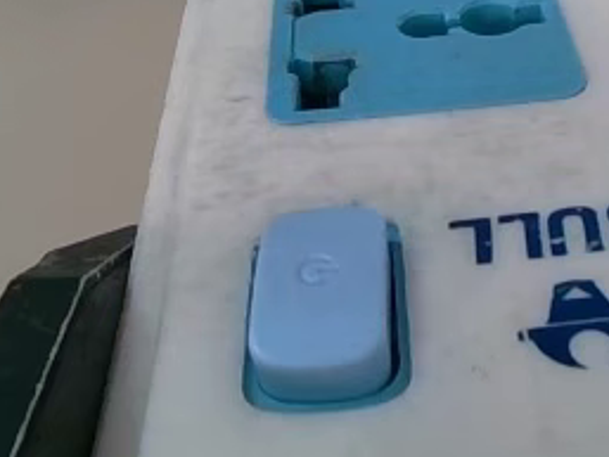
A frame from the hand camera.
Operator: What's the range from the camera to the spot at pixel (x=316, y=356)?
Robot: About 67 millimetres.
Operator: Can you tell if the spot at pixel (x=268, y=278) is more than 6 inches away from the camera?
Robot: No.
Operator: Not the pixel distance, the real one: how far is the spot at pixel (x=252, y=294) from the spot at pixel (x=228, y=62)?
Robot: About 37 millimetres.
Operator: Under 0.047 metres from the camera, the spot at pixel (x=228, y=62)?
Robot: No.
